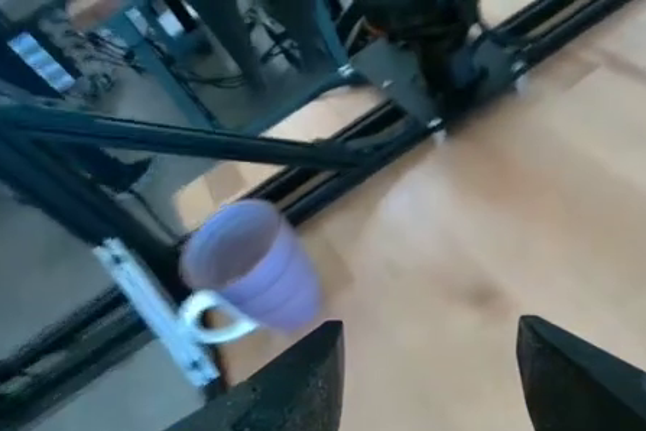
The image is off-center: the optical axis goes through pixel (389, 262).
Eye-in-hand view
Query: how far away is the handle from the gripper's fingertips in x, y and z? use inches and camera axes x right, y down, z forward, measuring from the fingertips.
Result: (-5.9, 0.5, 9.8)
Query: Estimate the pale purple mug's position minus the fingertip point, component-wise along the camera axes x right, y down, z forward, in inches.
Result: (-4.7, -0.7, 9.9)
